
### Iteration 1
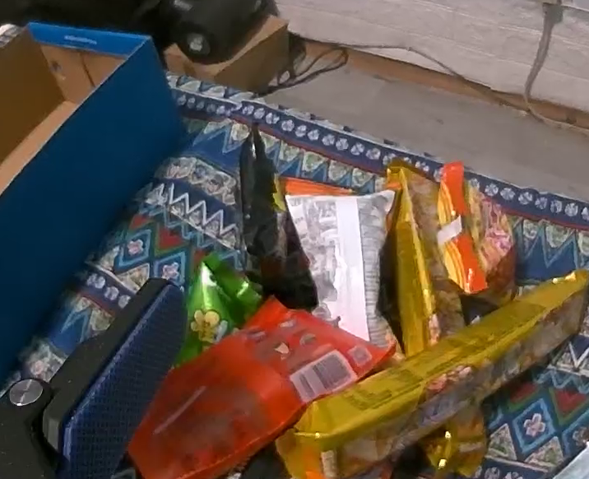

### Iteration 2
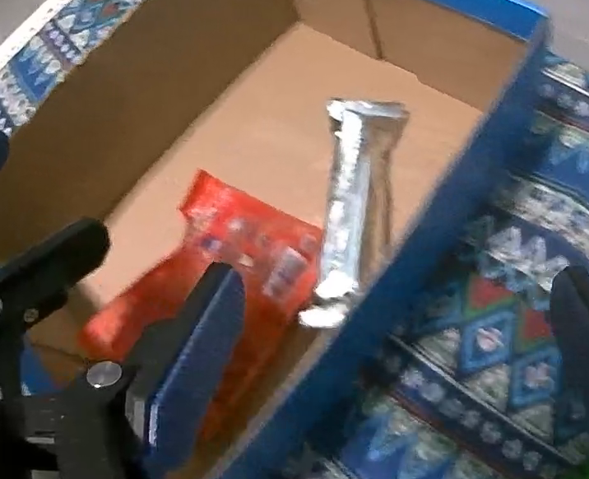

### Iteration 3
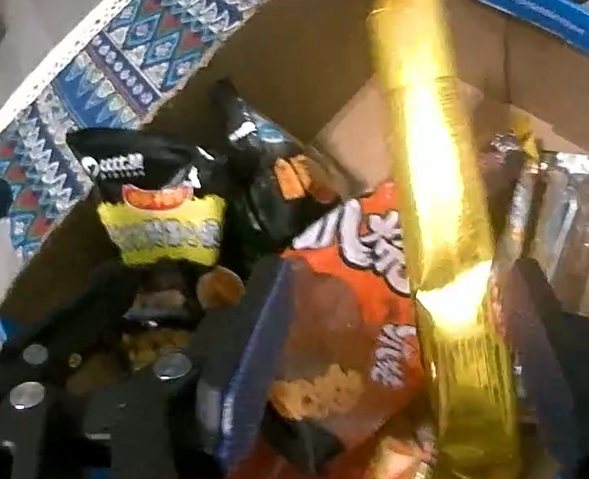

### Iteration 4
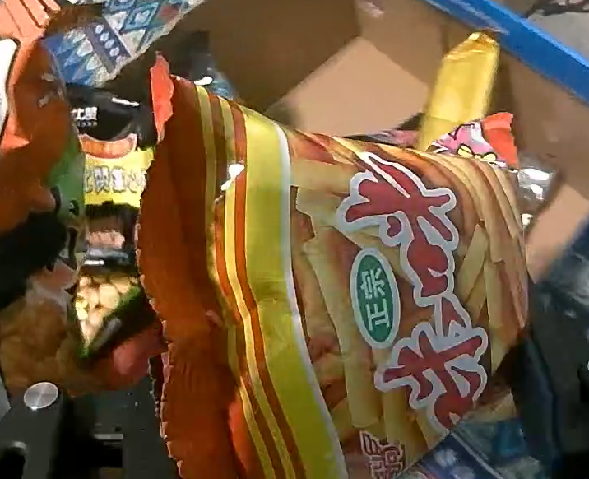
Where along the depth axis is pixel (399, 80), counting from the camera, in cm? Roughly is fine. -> Approx. 34 cm.
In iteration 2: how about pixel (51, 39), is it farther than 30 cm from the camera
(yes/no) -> Yes.
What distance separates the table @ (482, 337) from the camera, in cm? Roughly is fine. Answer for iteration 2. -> Approx. 26 cm.
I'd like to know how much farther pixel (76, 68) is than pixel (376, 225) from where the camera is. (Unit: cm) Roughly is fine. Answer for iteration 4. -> Approx. 36 cm.
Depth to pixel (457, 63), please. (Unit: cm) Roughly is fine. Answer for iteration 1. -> Approx. 93 cm.
